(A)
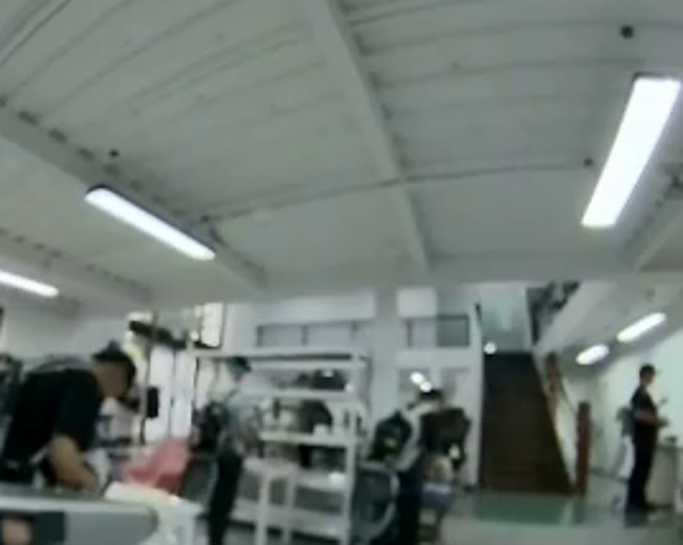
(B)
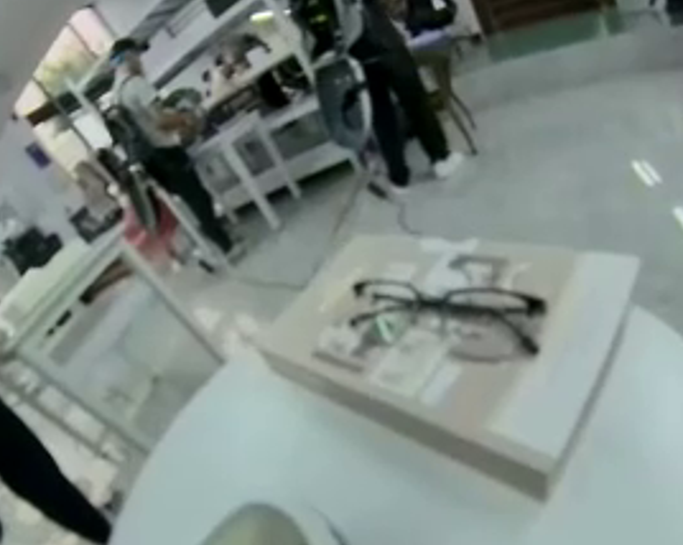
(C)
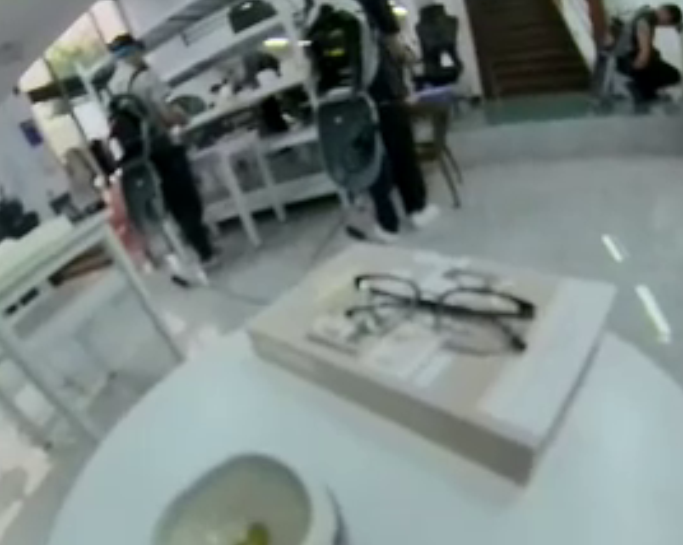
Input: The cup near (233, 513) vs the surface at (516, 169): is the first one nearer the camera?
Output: yes
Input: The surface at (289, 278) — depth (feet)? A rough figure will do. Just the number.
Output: 7
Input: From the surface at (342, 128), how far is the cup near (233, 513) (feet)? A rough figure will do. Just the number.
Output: 6
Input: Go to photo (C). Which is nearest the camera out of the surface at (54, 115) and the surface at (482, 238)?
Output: surface at (482, 238)
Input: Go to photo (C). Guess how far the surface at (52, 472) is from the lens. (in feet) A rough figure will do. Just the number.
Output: 4
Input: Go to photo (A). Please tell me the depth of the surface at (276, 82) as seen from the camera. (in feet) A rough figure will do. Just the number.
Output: 7
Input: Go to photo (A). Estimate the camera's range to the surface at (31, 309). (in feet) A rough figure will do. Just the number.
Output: 16
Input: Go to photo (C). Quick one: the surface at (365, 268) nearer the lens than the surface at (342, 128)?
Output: yes
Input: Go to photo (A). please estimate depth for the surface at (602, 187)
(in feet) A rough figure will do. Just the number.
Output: 6
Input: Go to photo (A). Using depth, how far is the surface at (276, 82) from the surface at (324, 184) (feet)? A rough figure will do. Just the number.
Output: 3
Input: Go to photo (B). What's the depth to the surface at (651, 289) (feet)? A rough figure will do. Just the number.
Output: 3
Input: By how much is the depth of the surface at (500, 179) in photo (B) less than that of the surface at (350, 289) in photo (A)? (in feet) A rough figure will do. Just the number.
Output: 7
